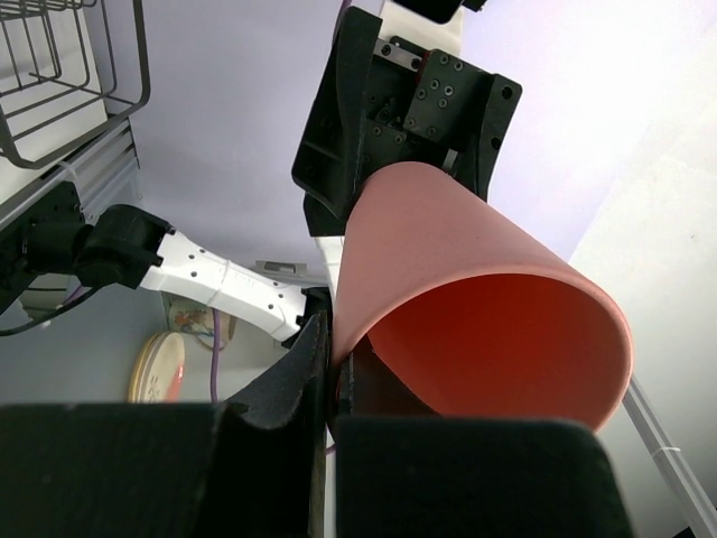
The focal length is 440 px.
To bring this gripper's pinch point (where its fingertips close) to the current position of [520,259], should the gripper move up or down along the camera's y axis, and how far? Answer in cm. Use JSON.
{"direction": "up", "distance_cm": 2.0}

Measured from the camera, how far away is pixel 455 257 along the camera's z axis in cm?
10.2

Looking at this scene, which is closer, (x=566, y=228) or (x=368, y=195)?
(x=368, y=195)

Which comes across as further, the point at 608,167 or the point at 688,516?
the point at 608,167

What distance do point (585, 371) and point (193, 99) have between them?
0.709m

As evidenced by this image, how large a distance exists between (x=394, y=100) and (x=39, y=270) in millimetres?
462

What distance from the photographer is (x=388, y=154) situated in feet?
0.893

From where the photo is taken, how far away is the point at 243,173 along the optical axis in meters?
0.767

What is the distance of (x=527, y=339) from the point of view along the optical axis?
0.513ft

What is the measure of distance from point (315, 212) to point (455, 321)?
9.17 inches

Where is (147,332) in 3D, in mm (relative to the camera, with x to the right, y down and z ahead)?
(-424, 122, 882)

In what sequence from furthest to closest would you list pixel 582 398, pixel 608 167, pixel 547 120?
pixel 608 167
pixel 547 120
pixel 582 398

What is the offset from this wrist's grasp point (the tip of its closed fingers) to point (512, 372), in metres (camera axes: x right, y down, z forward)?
(0.061, 0.018, 0.007)

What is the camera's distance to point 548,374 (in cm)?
14.4

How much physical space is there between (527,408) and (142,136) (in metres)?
0.761

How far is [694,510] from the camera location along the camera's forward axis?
1.958 feet

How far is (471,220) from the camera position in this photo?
0.124 metres

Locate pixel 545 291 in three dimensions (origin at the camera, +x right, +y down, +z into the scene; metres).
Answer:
(0.064, 0.007, 0.149)

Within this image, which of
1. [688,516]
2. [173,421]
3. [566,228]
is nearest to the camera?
[173,421]

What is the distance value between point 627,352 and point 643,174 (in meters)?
0.875

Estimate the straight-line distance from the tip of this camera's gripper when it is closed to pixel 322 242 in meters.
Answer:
0.285

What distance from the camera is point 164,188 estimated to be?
0.785 meters

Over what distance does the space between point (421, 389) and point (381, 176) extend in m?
0.100

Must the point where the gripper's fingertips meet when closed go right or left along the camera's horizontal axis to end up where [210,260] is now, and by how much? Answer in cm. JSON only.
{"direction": "left", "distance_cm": 17.1}

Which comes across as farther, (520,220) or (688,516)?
(520,220)

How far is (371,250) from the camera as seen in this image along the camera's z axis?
0.128 meters

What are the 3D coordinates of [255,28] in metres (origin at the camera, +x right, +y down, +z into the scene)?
(-0.144, -0.346, 0.619)
